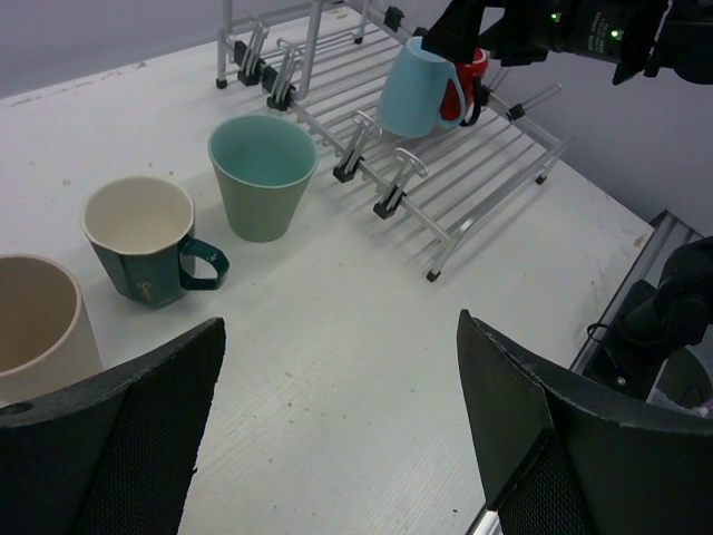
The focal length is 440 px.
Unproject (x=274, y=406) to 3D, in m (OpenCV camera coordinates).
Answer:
(-0.082, 0.125, 0.400)

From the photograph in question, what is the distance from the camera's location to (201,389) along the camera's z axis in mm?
123

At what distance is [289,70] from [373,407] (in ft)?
1.277

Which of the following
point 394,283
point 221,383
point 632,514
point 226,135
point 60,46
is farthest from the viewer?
point 60,46

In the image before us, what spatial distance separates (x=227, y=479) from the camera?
14.09 inches

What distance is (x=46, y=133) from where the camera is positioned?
506 mm

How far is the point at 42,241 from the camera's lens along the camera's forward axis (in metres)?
0.432

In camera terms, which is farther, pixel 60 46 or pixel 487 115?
pixel 487 115

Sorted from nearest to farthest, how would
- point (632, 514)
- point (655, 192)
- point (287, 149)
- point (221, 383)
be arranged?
point (632, 514) → point (221, 383) → point (287, 149) → point (655, 192)

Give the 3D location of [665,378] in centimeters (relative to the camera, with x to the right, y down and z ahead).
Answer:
(36.9, 13.1, 52.4)

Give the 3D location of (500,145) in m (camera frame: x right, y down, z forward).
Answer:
(0.227, -0.207, 0.716)

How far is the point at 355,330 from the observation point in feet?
1.522

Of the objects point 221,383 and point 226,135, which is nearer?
point 221,383

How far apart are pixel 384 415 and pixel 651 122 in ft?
2.032

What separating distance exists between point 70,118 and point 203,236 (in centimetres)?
23.9

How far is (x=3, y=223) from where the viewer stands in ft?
1.419

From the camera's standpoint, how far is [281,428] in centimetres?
39.1

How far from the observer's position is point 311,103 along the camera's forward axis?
65.7 centimetres

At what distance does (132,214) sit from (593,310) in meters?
0.545

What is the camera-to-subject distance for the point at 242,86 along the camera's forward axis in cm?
64.0

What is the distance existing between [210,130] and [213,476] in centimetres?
42.4

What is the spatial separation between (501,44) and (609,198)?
1.380 feet

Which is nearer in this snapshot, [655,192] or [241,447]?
[241,447]
